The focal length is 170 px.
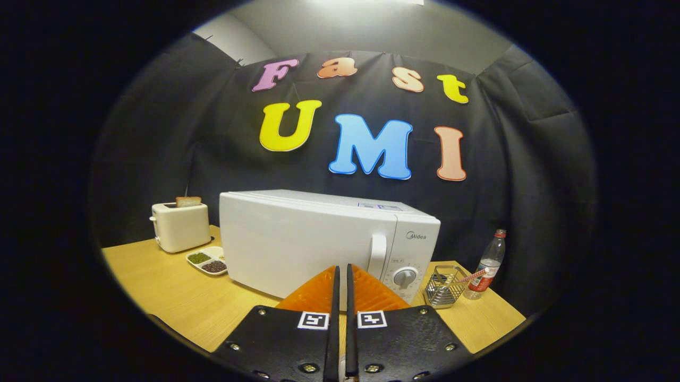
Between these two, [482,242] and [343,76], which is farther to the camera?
[343,76]

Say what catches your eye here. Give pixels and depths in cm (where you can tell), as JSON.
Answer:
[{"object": "round dial", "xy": [405, 277], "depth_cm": 23.8}, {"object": "white microwave", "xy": [297, 241], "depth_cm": 25.2}, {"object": "wooden table", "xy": [164, 289]}, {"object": "plastic bottle", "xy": [486, 261], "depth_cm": 27.4}, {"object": "wire mesh holder", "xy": [445, 286]}, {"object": "cream toaster", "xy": [180, 225]}]

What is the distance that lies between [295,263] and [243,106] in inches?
39.18

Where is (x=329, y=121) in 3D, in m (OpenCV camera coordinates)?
(-0.072, -0.389, 0.698)

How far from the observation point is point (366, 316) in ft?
0.21

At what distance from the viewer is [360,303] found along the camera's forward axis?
3.38 inches

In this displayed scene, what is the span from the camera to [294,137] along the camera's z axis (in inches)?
27.91

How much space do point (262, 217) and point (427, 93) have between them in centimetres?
97.2

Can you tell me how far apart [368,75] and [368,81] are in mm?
66

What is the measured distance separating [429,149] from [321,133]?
474 millimetres

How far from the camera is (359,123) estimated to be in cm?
68.6

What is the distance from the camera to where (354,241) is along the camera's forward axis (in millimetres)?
243

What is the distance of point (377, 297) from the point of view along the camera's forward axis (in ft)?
0.30

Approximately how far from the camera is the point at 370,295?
9.4 cm

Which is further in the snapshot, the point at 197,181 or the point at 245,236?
the point at 197,181

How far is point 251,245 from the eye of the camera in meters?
0.26

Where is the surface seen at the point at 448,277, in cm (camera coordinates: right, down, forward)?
(24.6, 21.9, 32.1)

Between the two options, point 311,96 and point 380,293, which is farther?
point 311,96
